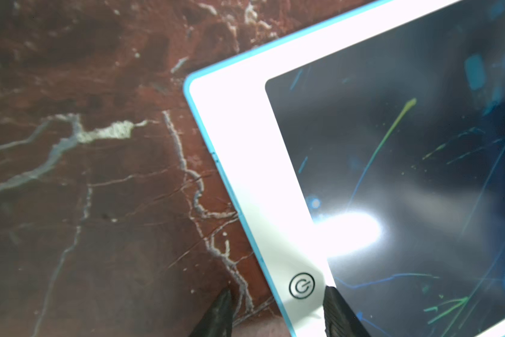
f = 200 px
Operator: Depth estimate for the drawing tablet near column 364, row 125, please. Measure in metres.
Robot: 0.092 m
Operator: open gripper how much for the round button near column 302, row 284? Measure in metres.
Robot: 0.013 m
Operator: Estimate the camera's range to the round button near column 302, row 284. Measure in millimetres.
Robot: 100 mm
